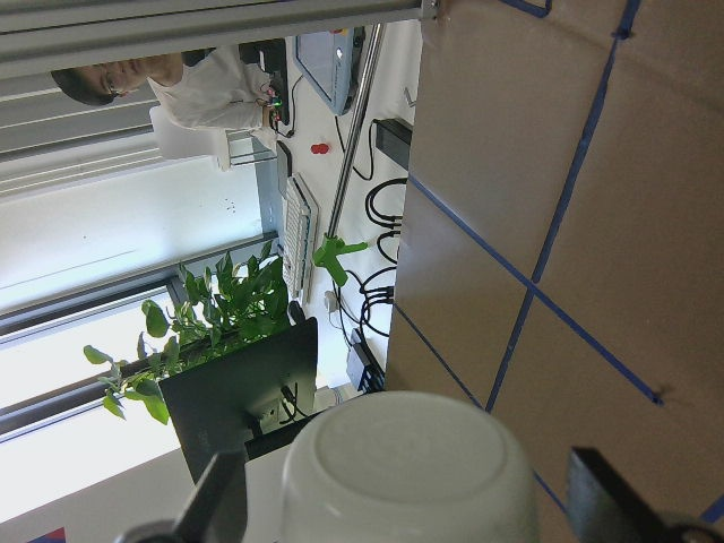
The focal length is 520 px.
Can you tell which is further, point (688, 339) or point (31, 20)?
point (688, 339)

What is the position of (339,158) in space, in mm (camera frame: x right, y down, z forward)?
(-56, -215, 1032)

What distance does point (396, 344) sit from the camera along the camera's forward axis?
89.8 centimetres

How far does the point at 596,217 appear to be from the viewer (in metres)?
0.446

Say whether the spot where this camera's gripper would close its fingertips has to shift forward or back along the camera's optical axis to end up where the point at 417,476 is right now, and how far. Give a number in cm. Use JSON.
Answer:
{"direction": "back", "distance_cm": 5.1}

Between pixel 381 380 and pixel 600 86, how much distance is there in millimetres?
848

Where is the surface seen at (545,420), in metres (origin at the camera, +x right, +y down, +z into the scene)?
(0.202, 0.174, 0.596)

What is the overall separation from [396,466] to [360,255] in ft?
3.185

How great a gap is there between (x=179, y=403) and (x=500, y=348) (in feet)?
2.084

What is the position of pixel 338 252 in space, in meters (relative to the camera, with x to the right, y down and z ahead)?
(-0.057, -0.029, 1.007)

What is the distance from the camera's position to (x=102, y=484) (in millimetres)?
2398

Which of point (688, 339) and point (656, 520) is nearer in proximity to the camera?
point (656, 520)

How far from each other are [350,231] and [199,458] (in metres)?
0.588

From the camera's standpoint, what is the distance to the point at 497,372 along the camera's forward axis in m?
0.654

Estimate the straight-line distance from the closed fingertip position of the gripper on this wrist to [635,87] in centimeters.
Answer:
34.4

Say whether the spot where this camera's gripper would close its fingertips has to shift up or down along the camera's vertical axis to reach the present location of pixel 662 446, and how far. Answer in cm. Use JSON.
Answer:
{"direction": "down", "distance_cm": 9.8}

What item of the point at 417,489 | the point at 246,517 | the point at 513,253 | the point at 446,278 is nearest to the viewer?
the point at 417,489

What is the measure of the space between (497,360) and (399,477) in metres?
0.562

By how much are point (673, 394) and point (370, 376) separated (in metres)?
0.793

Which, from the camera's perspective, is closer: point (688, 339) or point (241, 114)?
point (688, 339)

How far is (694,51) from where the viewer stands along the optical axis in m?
0.337

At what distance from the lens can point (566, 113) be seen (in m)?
0.440

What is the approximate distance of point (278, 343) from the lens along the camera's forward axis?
1.021 m

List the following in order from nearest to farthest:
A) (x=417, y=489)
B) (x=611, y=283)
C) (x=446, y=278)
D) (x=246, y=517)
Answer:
(x=417, y=489) < (x=246, y=517) < (x=611, y=283) < (x=446, y=278)

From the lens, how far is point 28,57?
1.255 ft

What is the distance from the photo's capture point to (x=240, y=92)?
1.511 m

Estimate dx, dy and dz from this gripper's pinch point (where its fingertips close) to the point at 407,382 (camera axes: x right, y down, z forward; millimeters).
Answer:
(58, 140, 750)
